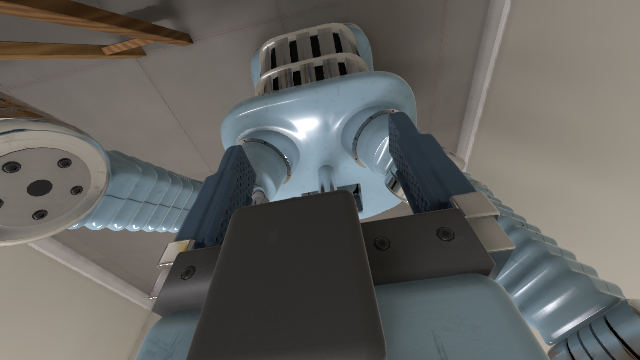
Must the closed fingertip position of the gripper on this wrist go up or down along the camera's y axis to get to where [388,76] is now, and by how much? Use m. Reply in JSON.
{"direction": "up", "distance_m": 0.210}

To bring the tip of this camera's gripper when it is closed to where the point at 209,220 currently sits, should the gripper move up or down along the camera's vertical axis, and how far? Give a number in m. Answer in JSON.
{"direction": "down", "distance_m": 0.040}

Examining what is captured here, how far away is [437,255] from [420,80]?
115.1 centimetres

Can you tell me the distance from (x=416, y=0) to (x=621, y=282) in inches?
40.89

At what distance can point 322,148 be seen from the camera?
621mm

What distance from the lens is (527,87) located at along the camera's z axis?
2.550ft

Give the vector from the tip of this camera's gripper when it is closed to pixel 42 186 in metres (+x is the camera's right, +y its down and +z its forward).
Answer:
(-0.195, 0.027, 0.009)

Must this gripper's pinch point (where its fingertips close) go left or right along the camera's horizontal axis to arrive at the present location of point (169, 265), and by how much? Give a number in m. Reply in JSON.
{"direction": "left", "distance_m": 0.055}

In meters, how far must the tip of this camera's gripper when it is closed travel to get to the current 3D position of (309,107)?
0.42

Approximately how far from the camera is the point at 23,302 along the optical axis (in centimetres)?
145.7

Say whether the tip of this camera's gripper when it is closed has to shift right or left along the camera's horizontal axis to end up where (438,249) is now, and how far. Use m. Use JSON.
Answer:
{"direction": "right", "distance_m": 0.034}

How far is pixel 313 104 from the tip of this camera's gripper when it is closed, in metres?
0.42

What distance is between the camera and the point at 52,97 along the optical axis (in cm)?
101.3

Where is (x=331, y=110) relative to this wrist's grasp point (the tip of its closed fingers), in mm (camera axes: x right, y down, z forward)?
(29, -143, 396)

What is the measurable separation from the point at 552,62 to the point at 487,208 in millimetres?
930

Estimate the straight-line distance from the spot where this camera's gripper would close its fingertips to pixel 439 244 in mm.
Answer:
107

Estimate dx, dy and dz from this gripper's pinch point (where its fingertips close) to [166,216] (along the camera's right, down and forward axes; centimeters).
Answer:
(-19.6, 6.9, 14.5)

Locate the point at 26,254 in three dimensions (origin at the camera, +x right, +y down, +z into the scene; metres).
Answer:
(-1.899, 0.482, 1.509)

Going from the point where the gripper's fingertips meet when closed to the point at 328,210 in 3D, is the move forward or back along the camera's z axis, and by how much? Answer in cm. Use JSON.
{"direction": "back", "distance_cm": 10.5}

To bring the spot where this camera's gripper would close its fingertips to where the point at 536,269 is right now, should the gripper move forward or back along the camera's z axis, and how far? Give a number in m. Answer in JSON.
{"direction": "forward", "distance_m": 0.079}
